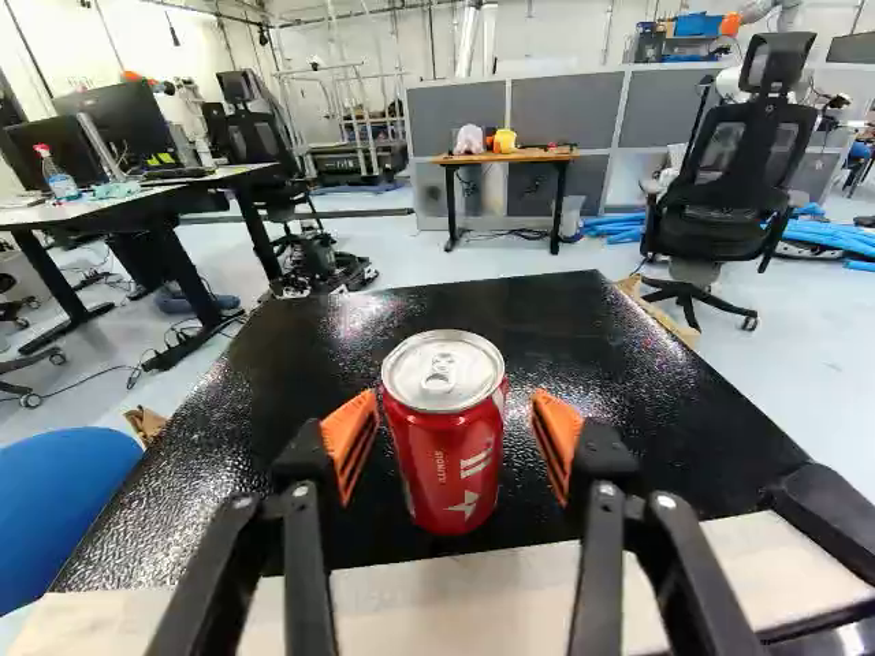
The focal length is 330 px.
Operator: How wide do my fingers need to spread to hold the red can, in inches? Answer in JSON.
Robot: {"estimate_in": 2.0}
